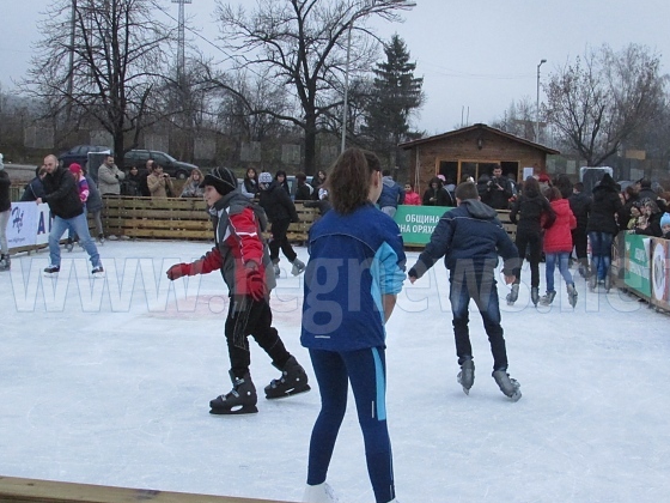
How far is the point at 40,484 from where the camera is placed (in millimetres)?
2274

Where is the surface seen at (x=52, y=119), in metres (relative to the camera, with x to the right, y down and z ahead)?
(-9.14, -4.27, 26.31)

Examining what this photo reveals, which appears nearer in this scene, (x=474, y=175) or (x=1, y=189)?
(x=1, y=189)

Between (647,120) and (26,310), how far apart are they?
115ft

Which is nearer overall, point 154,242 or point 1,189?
point 1,189

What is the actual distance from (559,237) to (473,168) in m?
13.2

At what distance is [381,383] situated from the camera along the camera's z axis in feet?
10.3

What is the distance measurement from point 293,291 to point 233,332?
566 centimetres

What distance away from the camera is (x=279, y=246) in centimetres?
1175

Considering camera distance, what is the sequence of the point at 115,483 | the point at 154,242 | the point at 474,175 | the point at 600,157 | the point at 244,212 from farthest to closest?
1. the point at 600,157
2. the point at 474,175
3. the point at 154,242
4. the point at 244,212
5. the point at 115,483

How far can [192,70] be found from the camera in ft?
99.7

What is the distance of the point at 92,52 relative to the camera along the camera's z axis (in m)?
25.1

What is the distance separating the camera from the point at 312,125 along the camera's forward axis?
3137 cm

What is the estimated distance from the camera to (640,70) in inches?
1479

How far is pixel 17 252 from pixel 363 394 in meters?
11.5

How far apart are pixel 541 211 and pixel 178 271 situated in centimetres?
588

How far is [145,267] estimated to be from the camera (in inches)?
489

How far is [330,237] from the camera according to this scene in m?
3.22

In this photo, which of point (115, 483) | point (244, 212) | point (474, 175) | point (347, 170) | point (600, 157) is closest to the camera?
point (347, 170)

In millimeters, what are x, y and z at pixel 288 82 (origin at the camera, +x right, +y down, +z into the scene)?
(-1740, -6394, 30676)

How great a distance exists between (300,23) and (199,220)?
51.0 ft

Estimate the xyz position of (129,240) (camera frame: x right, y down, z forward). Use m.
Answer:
(-4.31, -0.24, 17.11)
